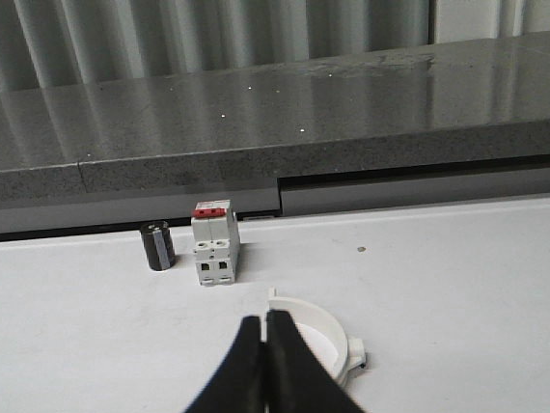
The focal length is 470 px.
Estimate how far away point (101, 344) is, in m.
0.412
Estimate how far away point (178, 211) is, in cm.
59.8
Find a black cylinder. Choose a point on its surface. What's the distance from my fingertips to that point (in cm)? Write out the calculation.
Where the fingertips would meet: pixel (273, 350), depth ~ 11.7 cm
Black cylinder: pixel (153, 232), depth ~ 49.5 cm
Ahead = object depth - fingertip depth = 49.5 - 11.7 = 37.8 cm
Right of the fingertips ~ -11.5 cm
Down from the fingertips ~ -2.0 cm
Total distance = sqrt(ahead**2 + right**2 + down**2) = sqrt(37.8**2 + (-11.5)**2 + (-2.0)**2) = 39.6 cm
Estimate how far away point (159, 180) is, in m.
0.564
